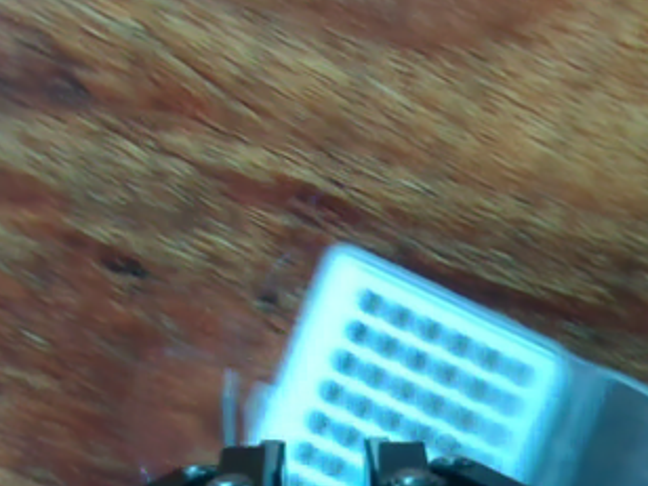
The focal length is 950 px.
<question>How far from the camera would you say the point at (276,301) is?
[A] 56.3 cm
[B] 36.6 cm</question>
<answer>B</answer>
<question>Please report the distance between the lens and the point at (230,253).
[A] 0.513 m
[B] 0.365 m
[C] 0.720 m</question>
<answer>B</answer>
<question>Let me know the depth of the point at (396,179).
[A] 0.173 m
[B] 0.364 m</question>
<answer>B</answer>
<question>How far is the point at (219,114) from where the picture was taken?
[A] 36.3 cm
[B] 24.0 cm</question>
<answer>A</answer>
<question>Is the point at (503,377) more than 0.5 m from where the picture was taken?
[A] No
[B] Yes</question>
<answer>A</answer>
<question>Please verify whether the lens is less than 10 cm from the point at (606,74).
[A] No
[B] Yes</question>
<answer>A</answer>
